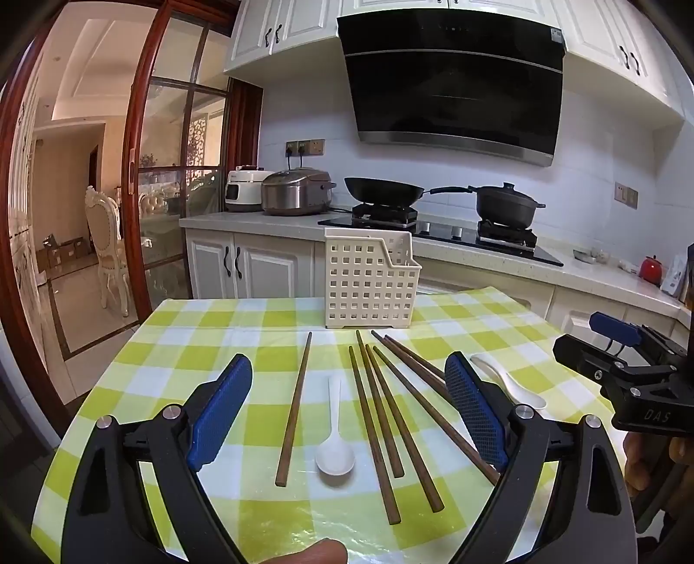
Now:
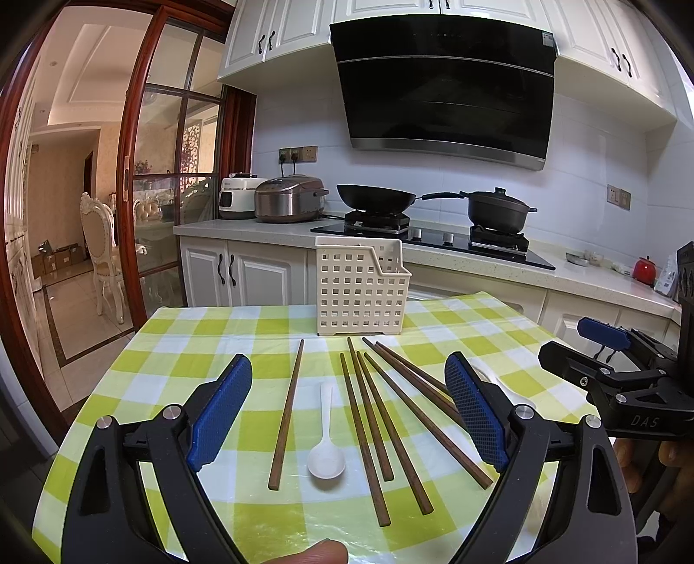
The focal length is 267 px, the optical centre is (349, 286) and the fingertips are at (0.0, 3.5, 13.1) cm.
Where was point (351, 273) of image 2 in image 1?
[360, 264]
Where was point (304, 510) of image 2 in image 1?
[312, 507]
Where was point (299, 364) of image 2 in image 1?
[306, 357]
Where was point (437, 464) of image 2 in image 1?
[448, 460]
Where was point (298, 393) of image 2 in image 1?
[306, 386]
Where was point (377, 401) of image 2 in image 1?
[386, 395]
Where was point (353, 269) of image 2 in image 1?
[363, 261]
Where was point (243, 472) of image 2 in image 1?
[249, 467]
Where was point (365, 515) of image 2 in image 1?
[375, 512]
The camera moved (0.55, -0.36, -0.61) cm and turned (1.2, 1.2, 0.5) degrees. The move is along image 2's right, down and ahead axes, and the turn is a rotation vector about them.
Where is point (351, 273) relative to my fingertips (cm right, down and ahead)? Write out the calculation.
Same point in image 1: (360, 264)
Lens distortion: small
Without the rotation = (360, 264) rotated by (-1.2, -1.2, -0.5) degrees = (354, 270)
Parallax in x = 354 − 351 = 3 px, too small to triangulate
Depth by eye ≈ 38.9 cm
Right of the camera = (x − centre x) × depth ÷ focal length = (351 − 349) × 38.9 ÷ 267 = 0.3 cm
Down from the camera = (y − centre y) × depth ÷ focal length = (273 − 286) × 38.9 ÷ 267 = -1.9 cm
From the fingertips = (right, down, depth) − fingertips = (0.3, -1.9, 38.9) − (0.0, 3.5, 13.1) = (0.3, -5.4, 25.8) cm
If I closed now, would that point be between the fingertips? no
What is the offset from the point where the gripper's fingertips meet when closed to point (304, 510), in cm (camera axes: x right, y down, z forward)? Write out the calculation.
Same point in image 1: (312, 507)
Lens distortion: too large to triangulate
Depth by eye ≈ 15.2 cm
Right of the camera ≈ -3.5 cm
Down from the camera ≈ 17.4 cm
From the fingertips = (right, down, depth) − fingertips = (-3.5, 17.4, 15.2) − (0.0, 3.5, 13.1) = (-3.5, 13.9, 2.1) cm
If I closed now, would that point be between the fingertips? no
